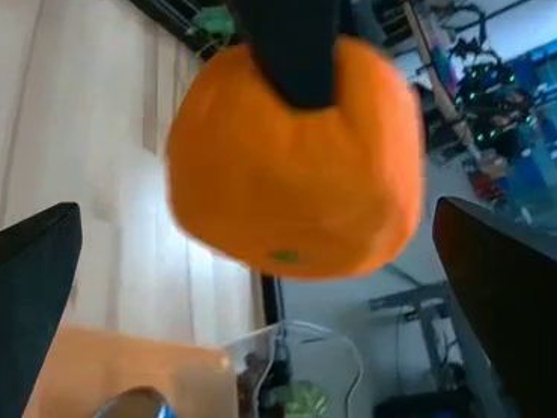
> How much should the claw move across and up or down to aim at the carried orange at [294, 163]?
Approximately 5 millimeters right and 12 millimeters up.
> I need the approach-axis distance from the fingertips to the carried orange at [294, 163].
About 6 millimeters along the axis.
